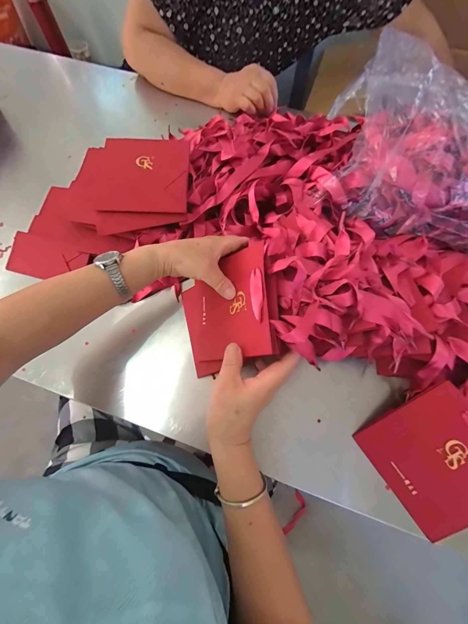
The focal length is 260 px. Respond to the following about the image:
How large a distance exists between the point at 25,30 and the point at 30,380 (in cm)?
153.6

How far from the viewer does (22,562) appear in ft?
0.580

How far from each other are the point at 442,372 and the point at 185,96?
0.725 metres

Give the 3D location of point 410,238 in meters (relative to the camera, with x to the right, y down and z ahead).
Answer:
(0.248, -0.103, 0.363)

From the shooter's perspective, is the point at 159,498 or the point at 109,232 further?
the point at 109,232

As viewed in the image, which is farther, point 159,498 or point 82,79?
point 82,79

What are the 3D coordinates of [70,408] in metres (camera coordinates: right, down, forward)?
(-0.331, 0.195, 0.521)

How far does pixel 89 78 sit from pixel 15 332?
73.4cm

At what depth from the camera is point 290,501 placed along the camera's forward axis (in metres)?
0.998

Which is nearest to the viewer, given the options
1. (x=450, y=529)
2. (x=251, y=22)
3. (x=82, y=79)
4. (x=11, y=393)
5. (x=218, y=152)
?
(x=450, y=529)

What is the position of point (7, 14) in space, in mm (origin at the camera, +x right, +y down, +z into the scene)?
(-864, -1137, 984)

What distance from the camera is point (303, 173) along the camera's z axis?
436 millimetres

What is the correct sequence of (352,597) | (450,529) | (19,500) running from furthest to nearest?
(352,597) → (450,529) → (19,500)

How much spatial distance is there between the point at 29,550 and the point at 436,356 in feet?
1.443

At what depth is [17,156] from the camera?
575 millimetres

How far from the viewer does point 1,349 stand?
0.259m

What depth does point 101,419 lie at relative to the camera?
0.522 metres

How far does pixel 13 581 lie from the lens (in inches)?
6.51

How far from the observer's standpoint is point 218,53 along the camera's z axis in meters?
0.621

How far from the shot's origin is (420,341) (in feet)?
1.052

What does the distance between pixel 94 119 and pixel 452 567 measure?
1.920 m

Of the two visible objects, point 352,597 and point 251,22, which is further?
point 352,597

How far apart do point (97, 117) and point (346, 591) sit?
168.1cm
